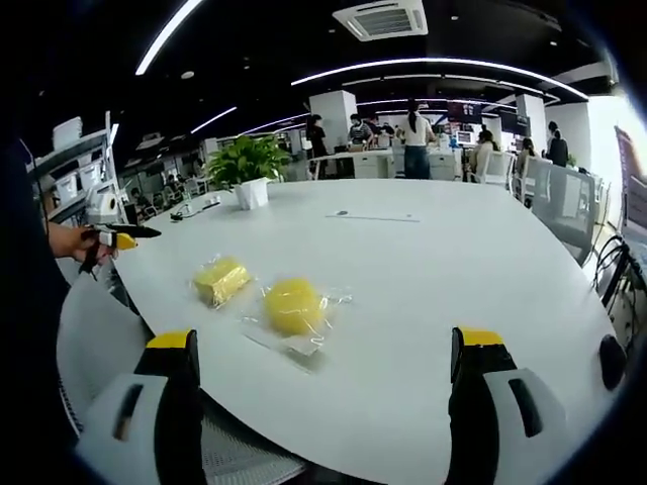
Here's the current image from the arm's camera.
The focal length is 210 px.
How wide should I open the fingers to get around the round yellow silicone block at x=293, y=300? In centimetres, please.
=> 7.1 centimetres.
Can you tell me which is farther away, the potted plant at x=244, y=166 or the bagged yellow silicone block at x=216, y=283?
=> The potted plant.
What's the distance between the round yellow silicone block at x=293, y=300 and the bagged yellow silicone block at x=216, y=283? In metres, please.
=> 0.164 metres.
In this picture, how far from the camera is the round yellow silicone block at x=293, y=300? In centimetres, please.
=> 27.1 centimetres.
